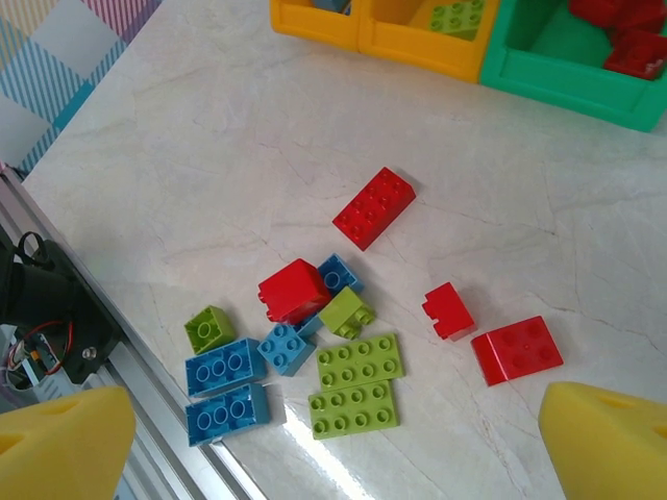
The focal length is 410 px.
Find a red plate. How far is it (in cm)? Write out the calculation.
Position in the image: (515, 350)
Endpoints: (480, 363), (553, 339)
Size in pixels = √((553 − 480)² + (363 − 339)²) = 77 px
True size ≈ 4.7 cm
Distance = focal length × true size / size in pixels = 410 × 4.7 / 77 = 25.0 cm
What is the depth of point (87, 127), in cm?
57.0
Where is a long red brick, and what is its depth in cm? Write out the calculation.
Position in the image: (373, 207)
Endpoints: (347, 237), (402, 179)
Size in pixels = √((402 − 347)² + (237 − 179)²) = 80 px
True size ≈ 6.4 cm
Distance = focal length × true size / size in pixels = 410 × 6.4 / 80 = 32.8 cm
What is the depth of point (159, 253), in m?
0.432
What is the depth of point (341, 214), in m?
0.338
